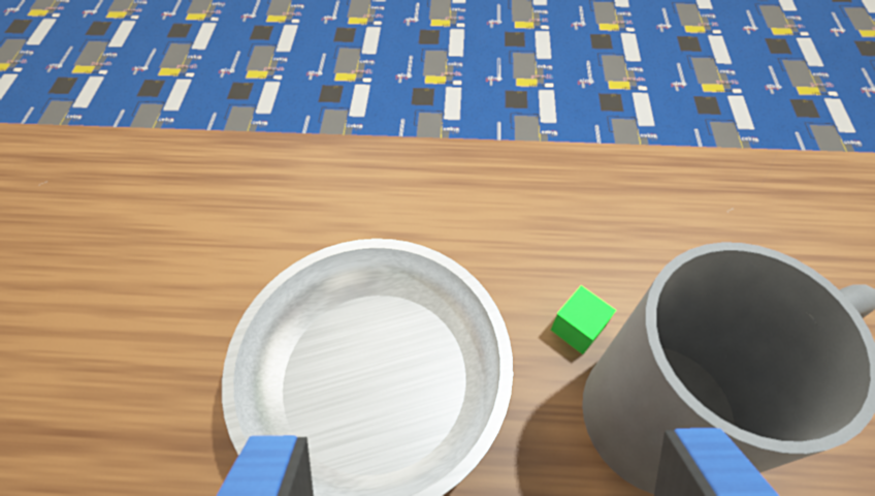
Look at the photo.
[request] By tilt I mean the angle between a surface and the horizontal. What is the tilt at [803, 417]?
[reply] 90°
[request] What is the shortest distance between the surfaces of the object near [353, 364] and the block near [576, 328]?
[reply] 28 mm
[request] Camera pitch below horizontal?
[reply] 58°
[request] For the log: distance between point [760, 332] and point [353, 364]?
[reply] 167 mm
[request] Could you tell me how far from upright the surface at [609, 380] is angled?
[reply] 0°
